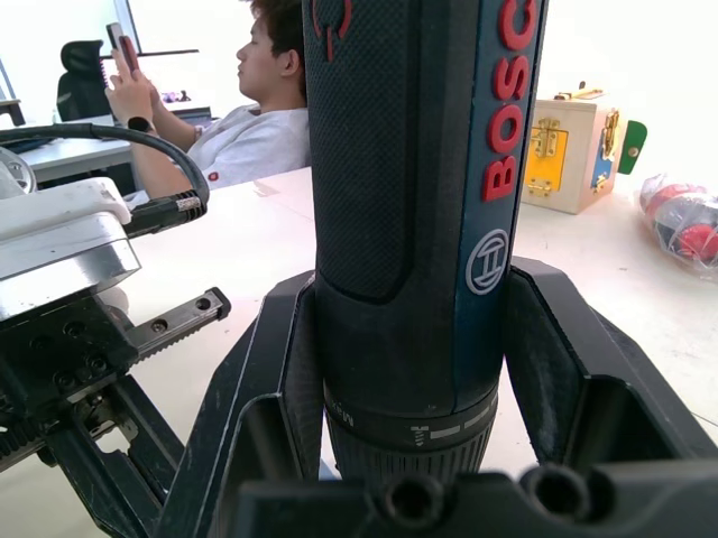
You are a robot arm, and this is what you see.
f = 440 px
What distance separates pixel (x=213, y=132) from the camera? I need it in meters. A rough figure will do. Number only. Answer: 1.03
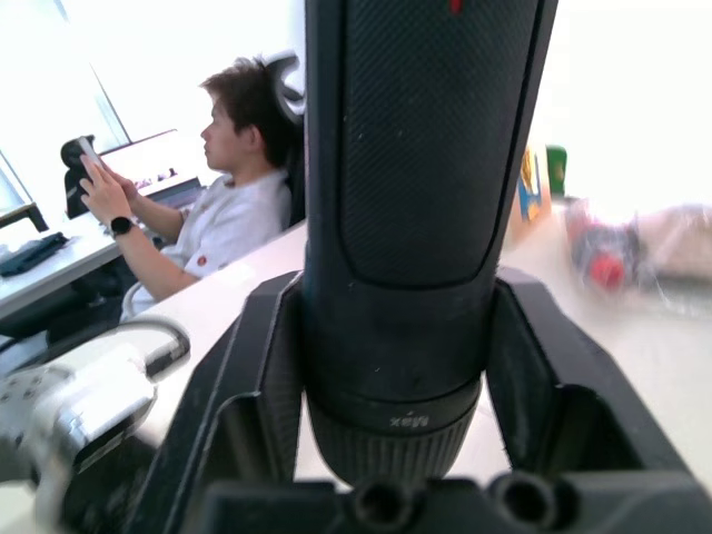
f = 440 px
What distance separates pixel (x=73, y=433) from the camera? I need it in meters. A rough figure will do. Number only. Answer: 0.19
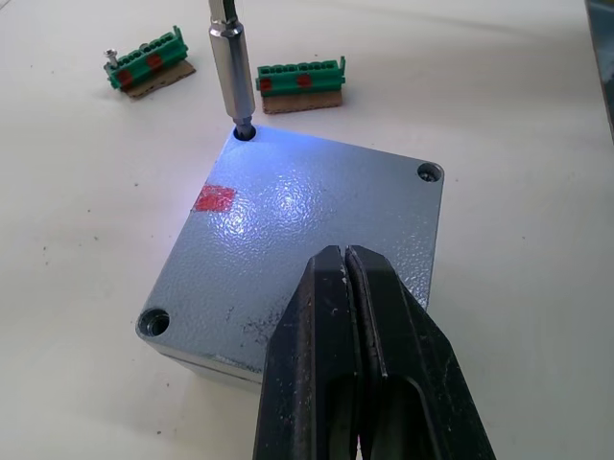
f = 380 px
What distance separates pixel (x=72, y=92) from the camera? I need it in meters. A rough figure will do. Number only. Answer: 0.22
